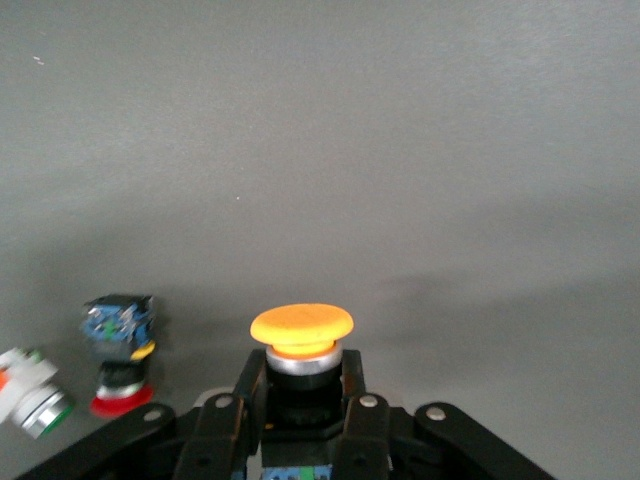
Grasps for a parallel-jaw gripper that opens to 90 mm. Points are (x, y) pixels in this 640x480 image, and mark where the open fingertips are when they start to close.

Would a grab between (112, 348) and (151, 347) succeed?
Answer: No

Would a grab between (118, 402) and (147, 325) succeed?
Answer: No

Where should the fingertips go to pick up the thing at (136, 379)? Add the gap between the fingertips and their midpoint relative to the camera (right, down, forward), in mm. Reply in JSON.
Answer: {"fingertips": [[85, 348], [179, 347]], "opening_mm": 72, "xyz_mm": [-139, 78, 280]}

